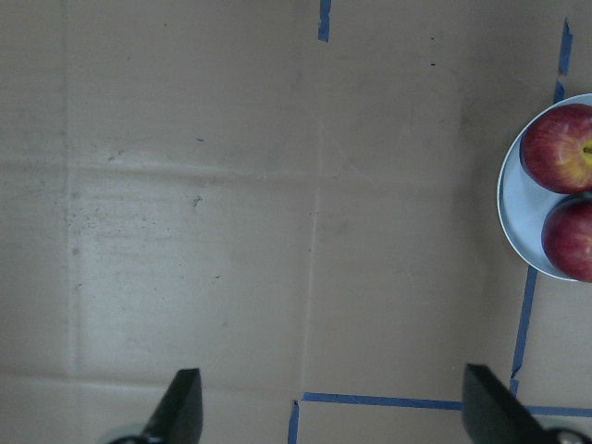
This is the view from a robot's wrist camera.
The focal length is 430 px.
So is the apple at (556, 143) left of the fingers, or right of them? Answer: right
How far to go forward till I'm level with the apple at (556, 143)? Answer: 21.1cm
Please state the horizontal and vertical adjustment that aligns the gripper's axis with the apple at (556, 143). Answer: right by 20.2cm, up by 10.3cm
